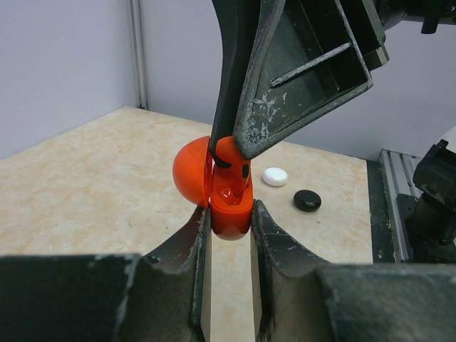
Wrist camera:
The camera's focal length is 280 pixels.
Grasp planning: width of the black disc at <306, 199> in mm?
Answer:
Somewhere near 47 mm.
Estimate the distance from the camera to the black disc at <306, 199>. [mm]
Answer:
About 489 mm.
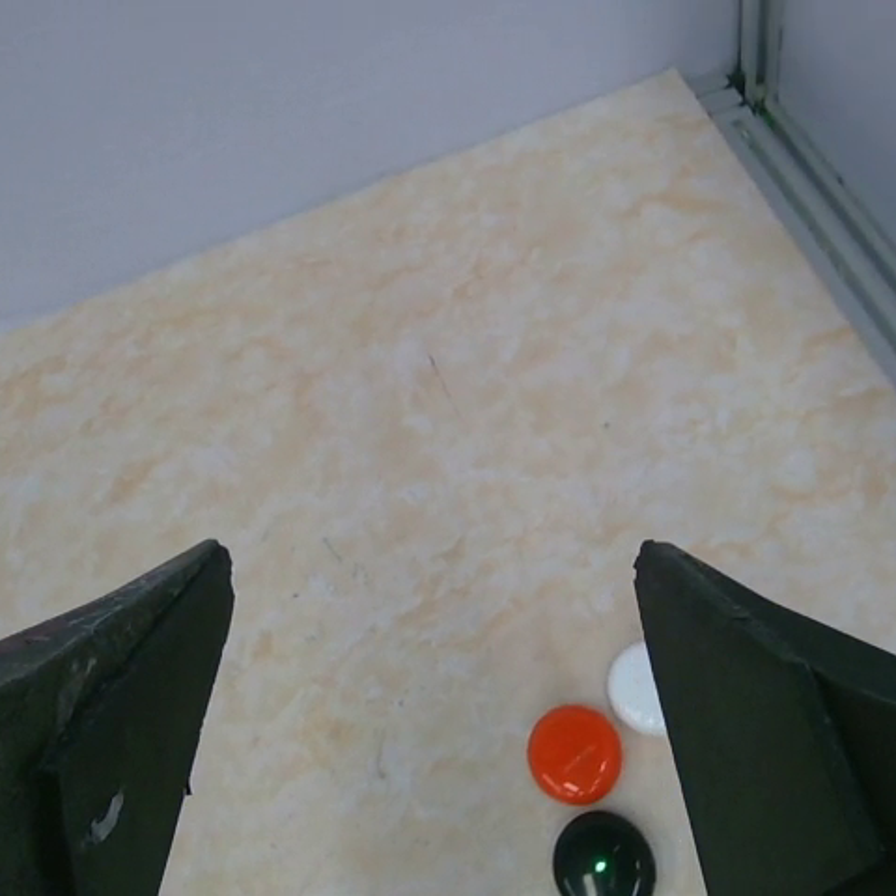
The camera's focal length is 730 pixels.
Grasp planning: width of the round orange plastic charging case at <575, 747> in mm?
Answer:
Somewhere near 46 mm.
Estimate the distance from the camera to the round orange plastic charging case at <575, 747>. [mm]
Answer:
About 371 mm.
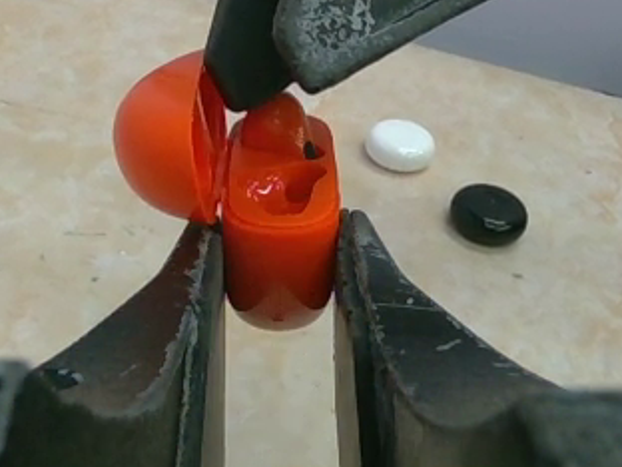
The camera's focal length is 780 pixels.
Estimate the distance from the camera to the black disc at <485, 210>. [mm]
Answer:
About 491 mm.
